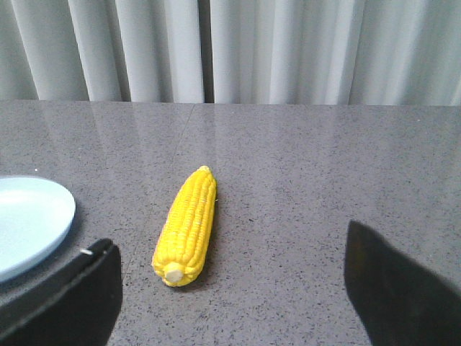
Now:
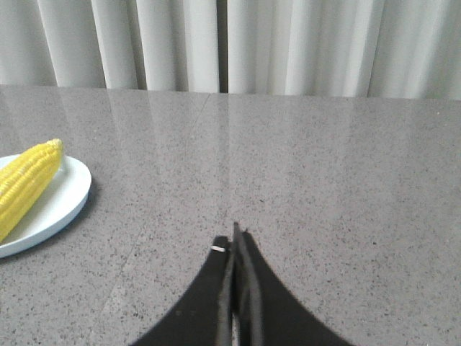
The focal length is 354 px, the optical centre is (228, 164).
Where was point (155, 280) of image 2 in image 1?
[148, 310]
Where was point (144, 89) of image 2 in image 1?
[128, 100]
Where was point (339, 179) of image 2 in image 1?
[325, 193]
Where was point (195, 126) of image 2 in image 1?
[181, 140]
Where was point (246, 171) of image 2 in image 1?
[234, 188]
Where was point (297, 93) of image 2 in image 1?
[281, 102]
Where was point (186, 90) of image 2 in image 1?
[171, 101]
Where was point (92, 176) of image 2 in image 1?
[77, 201]
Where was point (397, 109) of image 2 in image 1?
[379, 117]
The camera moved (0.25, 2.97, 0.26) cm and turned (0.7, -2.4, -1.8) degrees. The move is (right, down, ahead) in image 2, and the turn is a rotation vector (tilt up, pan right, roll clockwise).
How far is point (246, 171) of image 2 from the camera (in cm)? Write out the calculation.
In image 1: (234, 188)
Lens distortion: small
Corrected for the turn = (234, 188) rotated by (-0.7, 2.4, 1.8) degrees = (248, 193)
Parallax in y = 193 - 171 = 22 px
Pixels from centre = 193 - 164 = 29 px
Depth = (focal length * move down - pixels from centre * move ahead) / parallax = (354 * 2.97 - 29 * 0.26) / 22 = (1051.38 - 7.54) / 22 = 1043.84 / 22 = 47.4 cm
